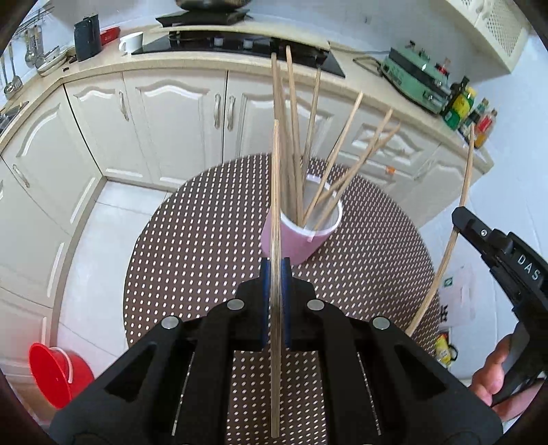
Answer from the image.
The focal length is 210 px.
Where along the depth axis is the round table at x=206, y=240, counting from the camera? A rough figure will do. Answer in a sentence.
It's 0.29 m away.
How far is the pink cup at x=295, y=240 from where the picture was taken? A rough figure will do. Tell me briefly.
Approximately 0.22 m.
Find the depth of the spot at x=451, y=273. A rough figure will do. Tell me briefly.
Roughly 0.70 m from the viewpoint.
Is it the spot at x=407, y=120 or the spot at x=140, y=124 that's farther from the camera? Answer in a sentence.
That's the spot at x=140, y=124.
